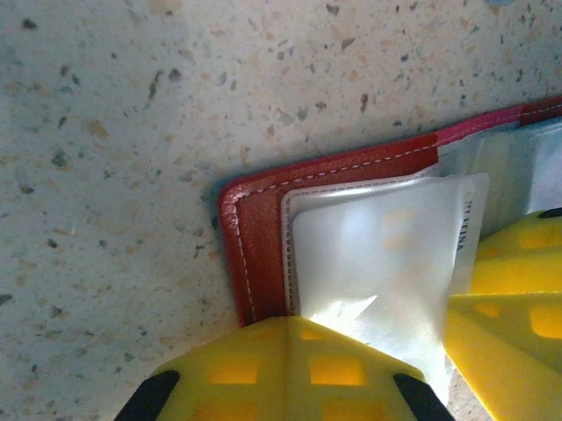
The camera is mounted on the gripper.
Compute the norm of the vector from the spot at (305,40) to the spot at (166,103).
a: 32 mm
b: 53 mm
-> a: 32 mm
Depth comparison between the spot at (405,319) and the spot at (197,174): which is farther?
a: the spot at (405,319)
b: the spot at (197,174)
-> a: the spot at (405,319)
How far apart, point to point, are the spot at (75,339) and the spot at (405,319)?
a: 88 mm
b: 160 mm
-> a: 88 mm
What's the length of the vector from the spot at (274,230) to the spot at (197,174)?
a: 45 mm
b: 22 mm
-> b: 22 mm
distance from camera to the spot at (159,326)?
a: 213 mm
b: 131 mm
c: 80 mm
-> c: 80 mm
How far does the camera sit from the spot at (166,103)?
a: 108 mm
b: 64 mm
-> b: 64 mm
